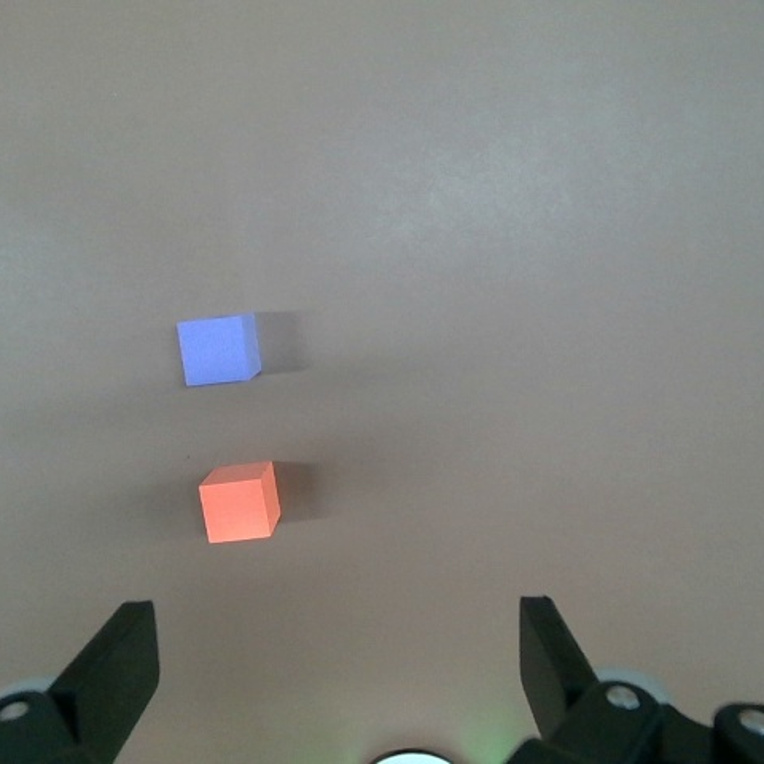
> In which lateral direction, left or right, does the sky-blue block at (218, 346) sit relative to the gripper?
left
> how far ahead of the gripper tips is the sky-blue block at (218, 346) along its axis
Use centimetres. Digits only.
41.0
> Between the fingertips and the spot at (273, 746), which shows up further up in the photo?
the fingertips
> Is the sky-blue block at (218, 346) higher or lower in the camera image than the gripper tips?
higher
